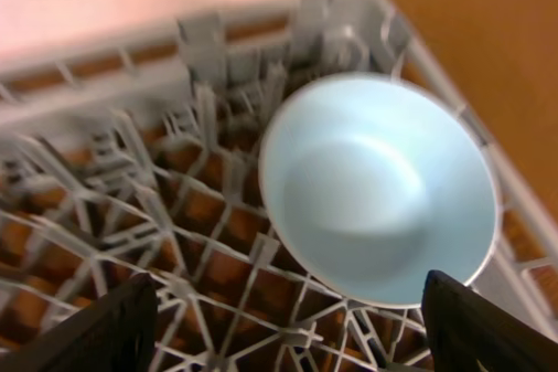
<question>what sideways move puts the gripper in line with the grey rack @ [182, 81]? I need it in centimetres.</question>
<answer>8.1 centimetres left.</answer>
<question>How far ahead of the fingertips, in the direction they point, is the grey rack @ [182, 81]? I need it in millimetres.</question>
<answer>219 millimetres in the pointing direction.</answer>
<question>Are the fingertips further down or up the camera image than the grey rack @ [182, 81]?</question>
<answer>In the camera image, the fingertips appear further down.</answer>
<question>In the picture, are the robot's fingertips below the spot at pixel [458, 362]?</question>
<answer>No.</answer>
